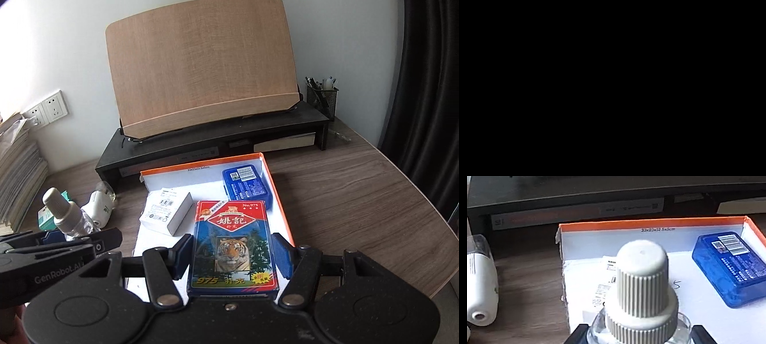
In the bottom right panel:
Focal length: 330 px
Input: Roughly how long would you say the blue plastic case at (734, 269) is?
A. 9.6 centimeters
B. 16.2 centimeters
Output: A. 9.6 centimeters
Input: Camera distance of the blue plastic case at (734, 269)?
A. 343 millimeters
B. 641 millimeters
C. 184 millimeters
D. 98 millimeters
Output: A. 343 millimeters
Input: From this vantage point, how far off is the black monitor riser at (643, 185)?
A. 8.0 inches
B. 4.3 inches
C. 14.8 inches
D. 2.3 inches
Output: C. 14.8 inches
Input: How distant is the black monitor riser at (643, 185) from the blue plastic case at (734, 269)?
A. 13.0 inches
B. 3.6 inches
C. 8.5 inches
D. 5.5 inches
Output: D. 5.5 inches
